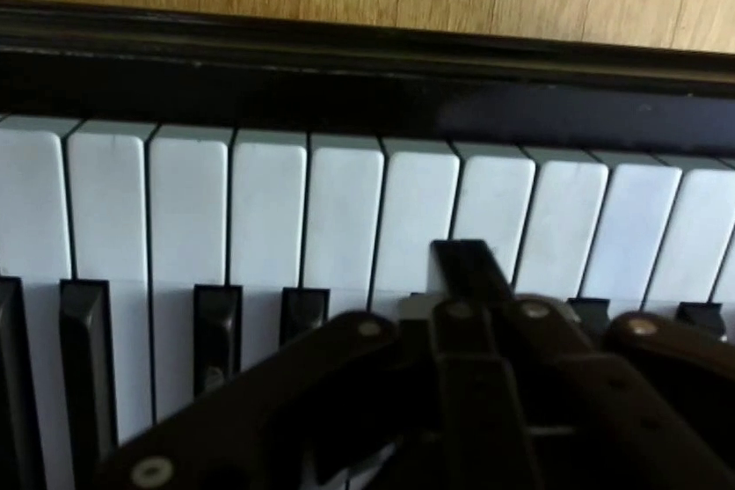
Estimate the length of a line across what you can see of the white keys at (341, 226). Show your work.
Real size ~ 2.2 cm
Opposite edges: (306, 223), (376, 230)
Size in pixels = sqrt((376 - 306)**2 + (230 - 223)**2) = 70 px
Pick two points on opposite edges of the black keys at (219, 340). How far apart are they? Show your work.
Real size ~ 1.5 cm
Opposite edges: (193, 340), (240, 340)
Size in pixels = 240 - 193 = 47 px
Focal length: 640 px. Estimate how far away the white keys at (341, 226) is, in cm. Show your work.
Distance from the camera = focal length * real size / size in pixels = 640 * 2.2 / 70 = 20.1 cm
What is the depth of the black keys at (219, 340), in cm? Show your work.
Distance from the camera = focal length * real size / size in pixels = 640 * 1.5 / 47 = 20.4 cm
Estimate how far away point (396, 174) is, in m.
0.197
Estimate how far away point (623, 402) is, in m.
0.093
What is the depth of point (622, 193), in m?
0.205
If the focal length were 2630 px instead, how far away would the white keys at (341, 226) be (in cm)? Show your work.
Distance from the camera = focal length * real size / size in pixels = 2630 * 2.2 / 70 = 82.7 cm
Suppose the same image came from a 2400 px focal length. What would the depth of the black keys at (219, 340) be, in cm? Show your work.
Distance from the camera = focal length * real size / size in pixels = 2400 * 1.5 / 47 = 76.6 cm
